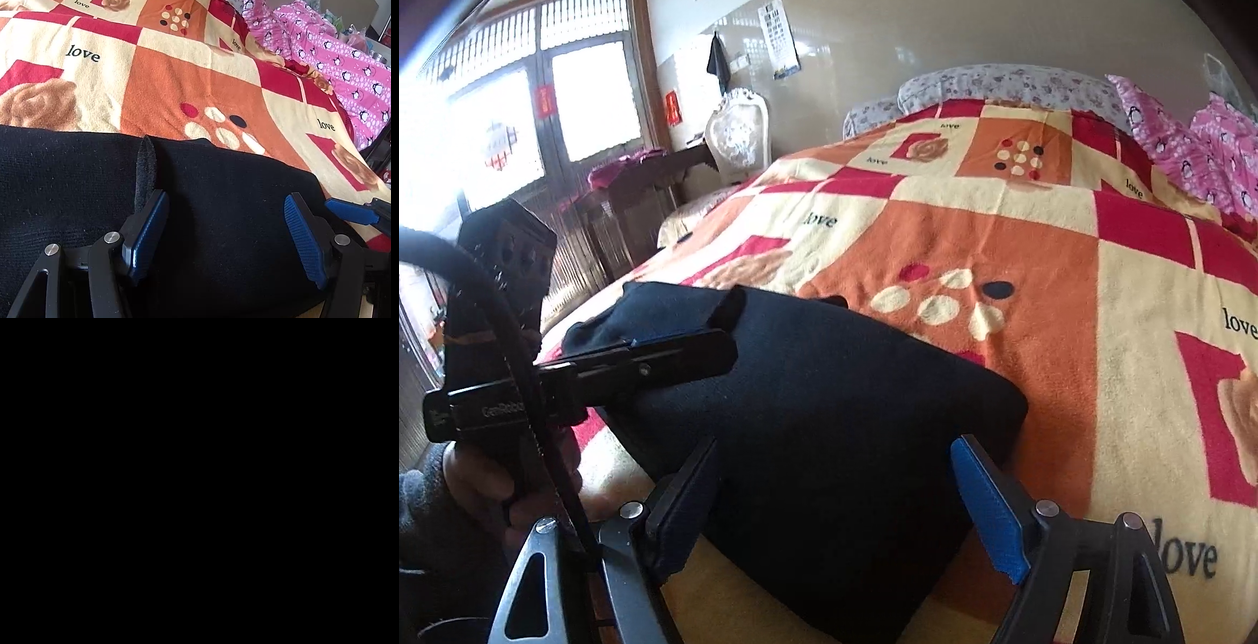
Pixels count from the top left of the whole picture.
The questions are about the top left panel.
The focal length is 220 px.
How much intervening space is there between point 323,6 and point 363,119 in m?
1.197

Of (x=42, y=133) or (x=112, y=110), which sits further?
(x=112, y=110)

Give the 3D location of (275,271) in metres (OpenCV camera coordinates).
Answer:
(0.044, 0.066, 0.109)

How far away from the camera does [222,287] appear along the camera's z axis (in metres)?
0.096

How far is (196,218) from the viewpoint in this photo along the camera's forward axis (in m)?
0.120

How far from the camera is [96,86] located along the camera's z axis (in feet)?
0.791

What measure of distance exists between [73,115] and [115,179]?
0.112 meters

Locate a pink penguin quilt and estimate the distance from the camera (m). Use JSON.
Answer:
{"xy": [347, 71], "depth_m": 0.817}

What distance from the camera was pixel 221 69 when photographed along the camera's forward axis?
37.7 centimetres

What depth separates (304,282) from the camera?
110 mm

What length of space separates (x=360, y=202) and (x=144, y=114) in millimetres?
318

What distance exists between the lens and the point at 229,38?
33.12 inches

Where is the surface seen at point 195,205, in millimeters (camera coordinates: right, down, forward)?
(-1, 27, 125)

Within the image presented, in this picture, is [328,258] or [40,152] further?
[40,152]

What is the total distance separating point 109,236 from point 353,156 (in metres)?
0.452

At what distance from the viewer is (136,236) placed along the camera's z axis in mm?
79

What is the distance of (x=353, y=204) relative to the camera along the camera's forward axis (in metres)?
0.166

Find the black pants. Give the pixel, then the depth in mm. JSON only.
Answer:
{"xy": [50, 195], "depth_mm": 102}

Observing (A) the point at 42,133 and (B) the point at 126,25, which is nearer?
(A) the point at 42,133
